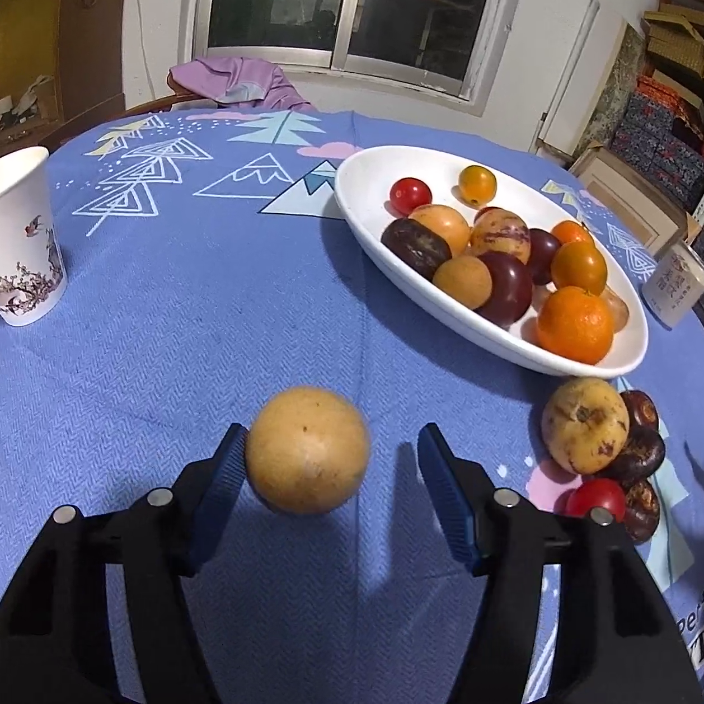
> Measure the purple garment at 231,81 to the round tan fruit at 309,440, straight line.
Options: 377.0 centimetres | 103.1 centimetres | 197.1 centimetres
103.1 centimetres
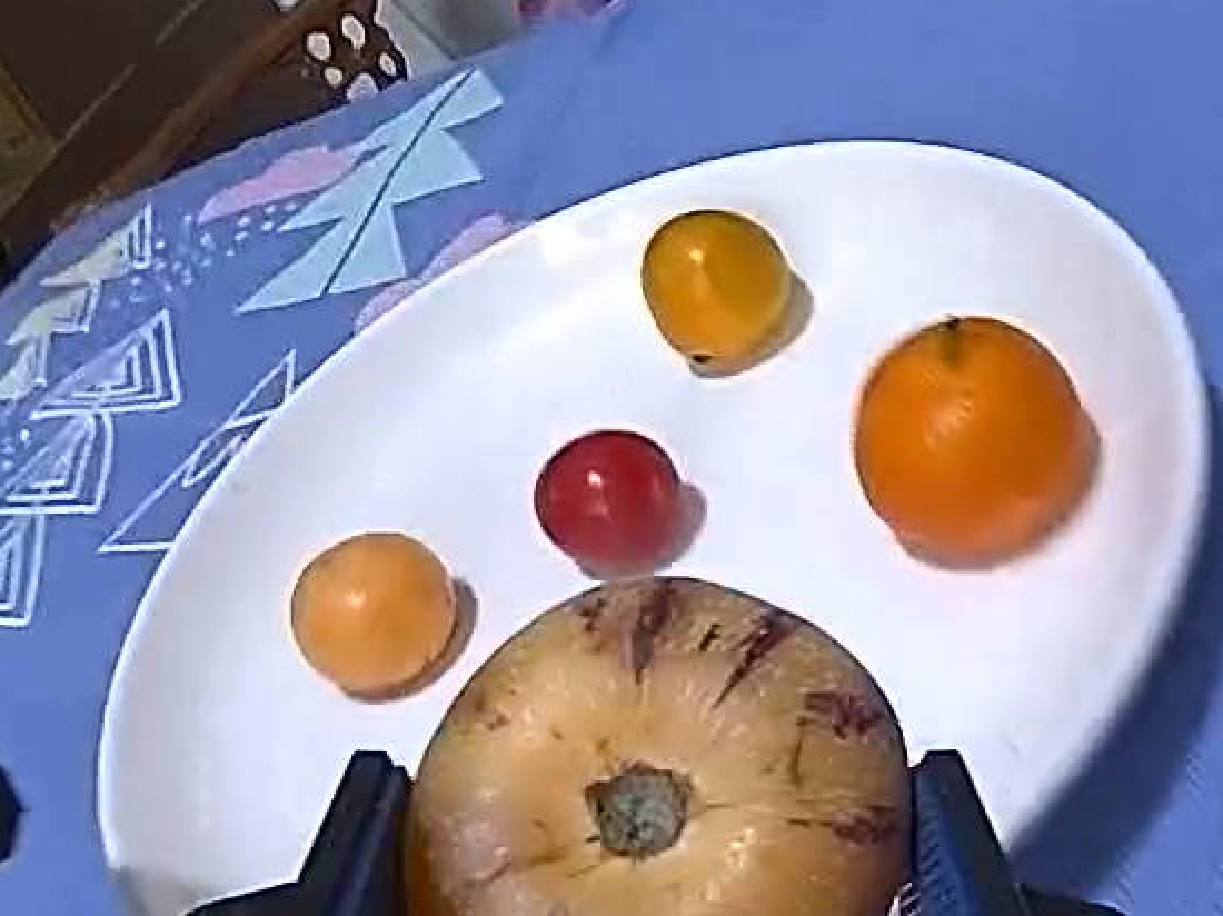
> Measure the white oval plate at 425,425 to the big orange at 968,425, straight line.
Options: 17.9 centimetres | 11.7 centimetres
17.9 centimetres
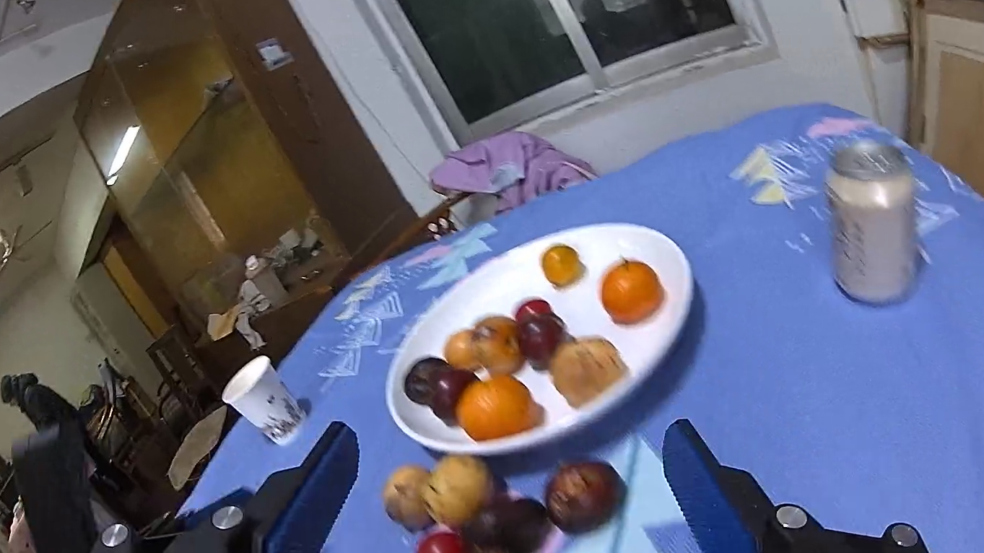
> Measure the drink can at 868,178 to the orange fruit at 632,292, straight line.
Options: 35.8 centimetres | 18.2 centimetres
18.2 centimetres
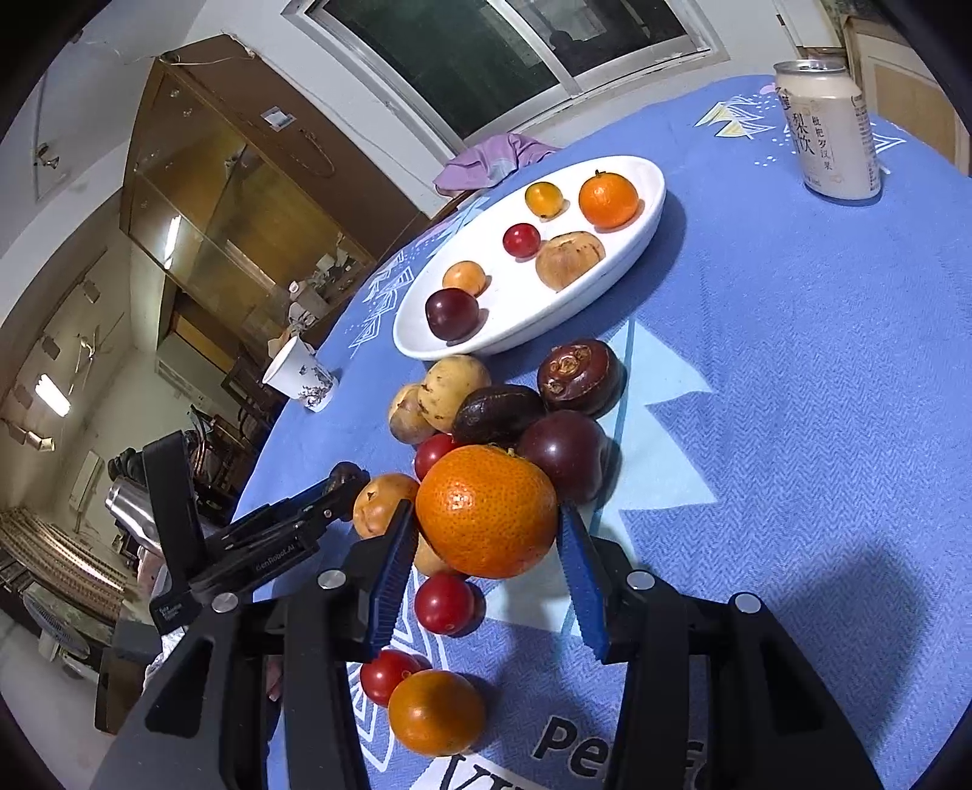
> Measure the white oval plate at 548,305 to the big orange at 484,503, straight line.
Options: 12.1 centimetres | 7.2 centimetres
12.1 centimetres
